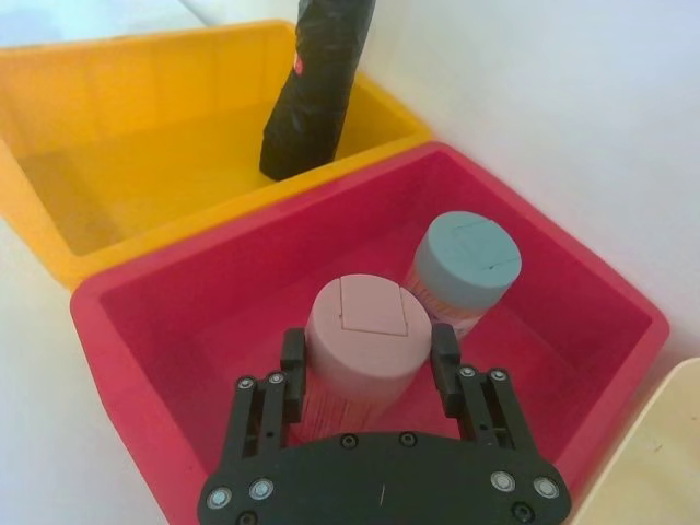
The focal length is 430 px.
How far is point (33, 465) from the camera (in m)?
0.19
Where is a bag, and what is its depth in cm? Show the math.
Position in the image: (304, 125)
Endpoints: (287, 80), (349, 96)
Size in pixels = √((349 − 287)² + (96 − 80)²) = 64 px
Actual size ≈ 4.1 cm
Distance = focal length × actual size ÷ size in pixels = 430 × 4.1 ÷ 64 = 27.5 cm
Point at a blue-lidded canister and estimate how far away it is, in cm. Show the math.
Position in the image: (467, 263)
Endpoints: (424, 237), (499, 300)
Size in pixels = √((499 − 424)² + (300 − 237)²) = 98 px
Actual size ≈ 4.7 cm
Distance = focal length × actual size ÷ size in pixels = 430 × 4.7 ÷ 98 = 20.6 cm
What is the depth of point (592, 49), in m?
0.21
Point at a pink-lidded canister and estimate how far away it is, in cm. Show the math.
Position in the image: (368, 328)
Endpoints: (309, 354), (419, 368)
Size in pixels = √((419 − 309)² + (368 − 354)²) = 111 px
Actual size ≈ 4.2 cm
Distance = focal length × actual size ÷ size in pixels = 430 × 4.2 ÷ 111 = 16.3 cm
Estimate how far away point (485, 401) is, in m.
0.14
